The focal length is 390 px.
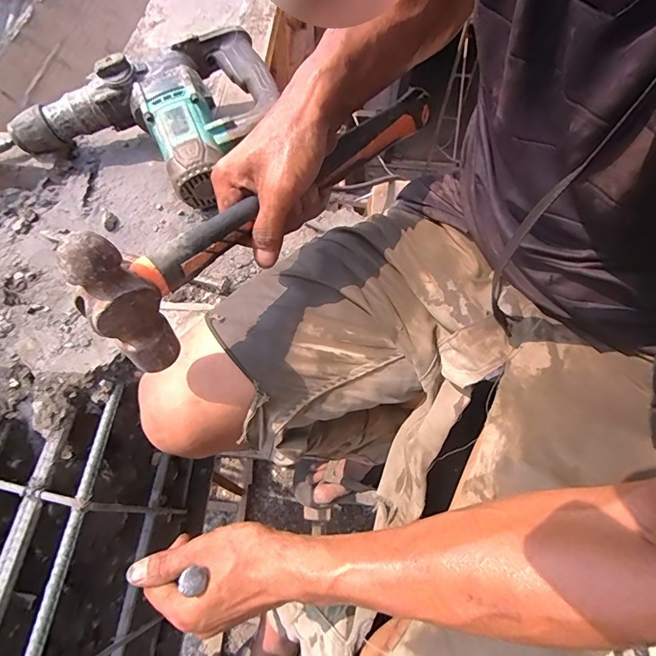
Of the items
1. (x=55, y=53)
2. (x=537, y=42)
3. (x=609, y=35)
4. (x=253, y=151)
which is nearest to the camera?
(x=609, y=35)

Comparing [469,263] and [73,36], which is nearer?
[469,263]

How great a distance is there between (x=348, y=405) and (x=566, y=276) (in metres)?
0.216

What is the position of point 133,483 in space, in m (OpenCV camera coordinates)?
(-0.296, 0.236, 0.599)

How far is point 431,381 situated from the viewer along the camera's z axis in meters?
0.365

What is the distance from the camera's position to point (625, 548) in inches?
7.64

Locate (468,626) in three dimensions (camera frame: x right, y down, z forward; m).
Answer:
(0.082, 0.174, 0.229)

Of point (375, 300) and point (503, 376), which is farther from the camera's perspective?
point (375, 300)

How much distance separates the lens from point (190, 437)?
0.358m

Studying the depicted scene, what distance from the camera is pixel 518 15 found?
0.650 feet

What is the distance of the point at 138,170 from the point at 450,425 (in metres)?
0.567

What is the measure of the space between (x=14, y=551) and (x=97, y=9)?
1.246 meters

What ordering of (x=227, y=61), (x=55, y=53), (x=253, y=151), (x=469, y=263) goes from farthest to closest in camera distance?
(x=55, y=53) > (x=227, y=61) > (x=469, y=263) > (x=253, y=151)

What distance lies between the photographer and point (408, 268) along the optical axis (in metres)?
0.358

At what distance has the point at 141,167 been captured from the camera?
0.596 meters

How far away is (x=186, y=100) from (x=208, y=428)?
431 mm

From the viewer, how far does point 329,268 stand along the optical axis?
371mm

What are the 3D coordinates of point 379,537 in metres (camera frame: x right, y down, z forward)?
(0.037, 0.151, 0.283)

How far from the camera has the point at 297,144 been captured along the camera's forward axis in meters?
0.283

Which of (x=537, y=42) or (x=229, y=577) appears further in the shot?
(x=229, y=577)

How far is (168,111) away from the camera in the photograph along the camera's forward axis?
516 millimetres

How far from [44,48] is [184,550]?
1.104m

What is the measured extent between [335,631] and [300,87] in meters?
0.494
